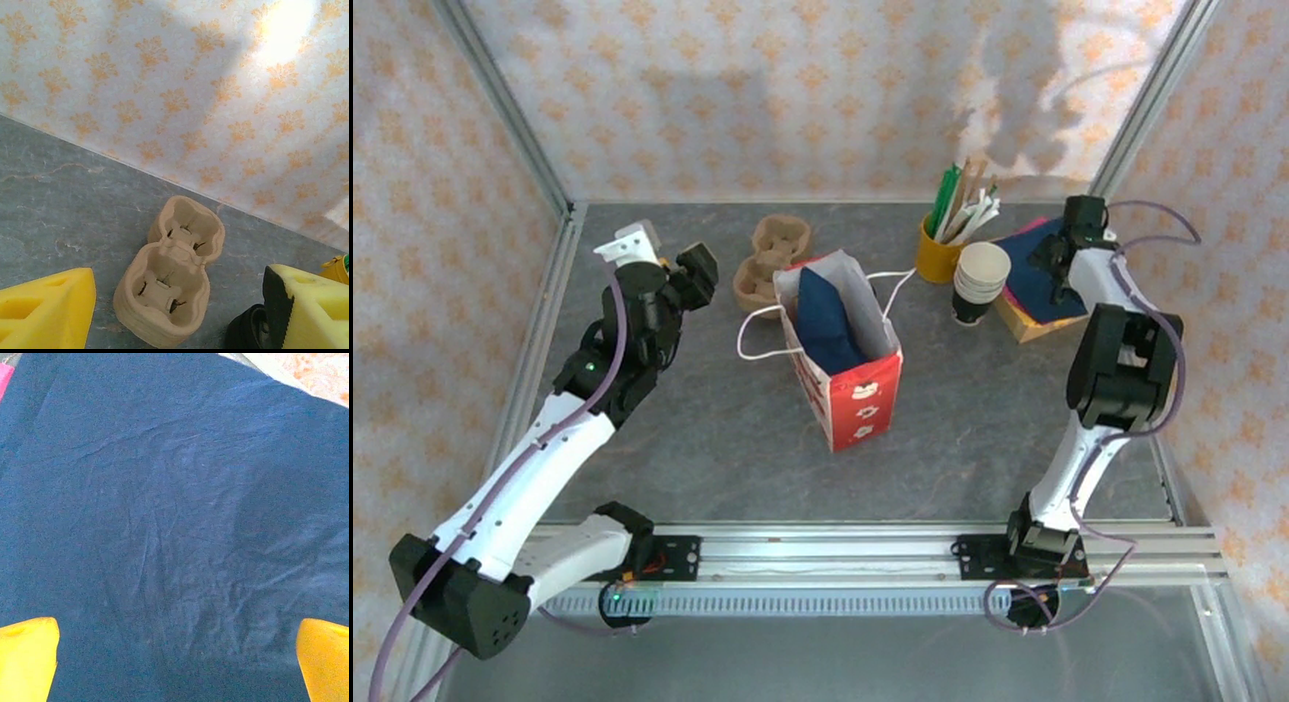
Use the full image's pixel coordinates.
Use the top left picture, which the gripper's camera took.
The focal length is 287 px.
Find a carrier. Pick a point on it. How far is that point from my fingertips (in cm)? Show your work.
Where the fingertips would meet: pixel (178, 280), depth ~ 9.4 cm
Carrier: pixel (171, 277), depth ~ 39.1 cm
Forward = object depth - fingertip depth = 39.1 - 9.4 = 29.7 cm
Right of the fingertips ~ -0.6 cm
Down from the fingertips ~ 10.5 cm
Distance = sqrt(forward**2 + right**2 + down**2) = sqrt(29.7**2 + (-0.6)**2 + 10.5**2) = 31.5 cm
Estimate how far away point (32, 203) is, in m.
0.442
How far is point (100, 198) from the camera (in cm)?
50.7
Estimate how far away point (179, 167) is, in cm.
62.5
